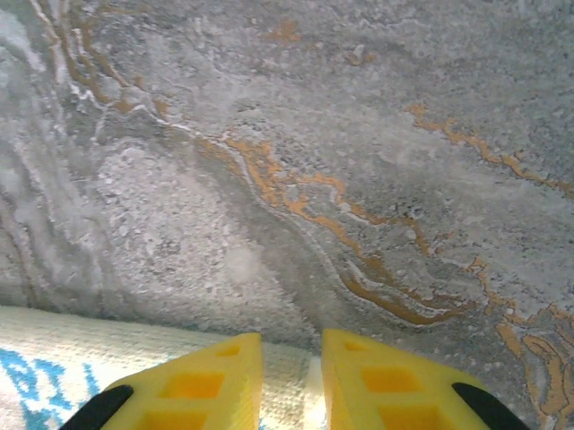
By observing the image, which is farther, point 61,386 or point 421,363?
point 61,386

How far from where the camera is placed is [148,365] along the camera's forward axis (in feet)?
0.370

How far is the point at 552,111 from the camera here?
0.089 metres

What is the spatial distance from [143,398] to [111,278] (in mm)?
81

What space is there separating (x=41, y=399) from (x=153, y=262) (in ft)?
0.240

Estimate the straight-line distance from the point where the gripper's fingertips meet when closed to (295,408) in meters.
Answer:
0.023

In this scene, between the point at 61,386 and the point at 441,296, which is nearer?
the point at 441,296

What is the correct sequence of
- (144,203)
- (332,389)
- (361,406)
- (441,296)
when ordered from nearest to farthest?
1. (361,406)
2. (332,389)
3. (441,296)
4. (144,203)

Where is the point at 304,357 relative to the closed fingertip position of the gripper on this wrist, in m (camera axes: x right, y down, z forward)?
(0.004, 0.009, 0.015)

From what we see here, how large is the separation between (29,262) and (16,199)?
2.6cm

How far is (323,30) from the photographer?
0.338ft

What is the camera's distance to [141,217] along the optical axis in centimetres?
12.5

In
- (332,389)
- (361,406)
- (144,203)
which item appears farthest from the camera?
(144,203)

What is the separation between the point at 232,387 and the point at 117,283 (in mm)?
85

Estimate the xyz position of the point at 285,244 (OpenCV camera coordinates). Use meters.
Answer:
(-0.001, 0.009, 0.111)

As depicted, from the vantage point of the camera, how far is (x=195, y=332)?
121 mm

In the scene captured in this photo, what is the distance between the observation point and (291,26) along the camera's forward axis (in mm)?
106

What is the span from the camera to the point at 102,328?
12.5 centimetres

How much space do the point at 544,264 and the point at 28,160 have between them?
0.593ft

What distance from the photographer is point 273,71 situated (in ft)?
0.354

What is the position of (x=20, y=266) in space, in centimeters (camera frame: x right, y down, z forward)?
(-11.1, 2.1, 14.3)

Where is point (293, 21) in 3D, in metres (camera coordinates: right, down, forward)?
(0.002, -0.059, 0.105)

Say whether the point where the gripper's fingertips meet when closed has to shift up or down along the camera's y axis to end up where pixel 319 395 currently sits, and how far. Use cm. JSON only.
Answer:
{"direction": "down", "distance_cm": 1.8}

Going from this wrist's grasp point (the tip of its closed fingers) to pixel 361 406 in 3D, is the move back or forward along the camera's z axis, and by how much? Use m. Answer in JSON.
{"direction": "back", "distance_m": 0.036}

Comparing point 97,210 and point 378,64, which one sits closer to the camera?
point 378,64

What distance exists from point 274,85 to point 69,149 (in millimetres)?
84

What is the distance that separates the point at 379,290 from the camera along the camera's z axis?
0.341 ft
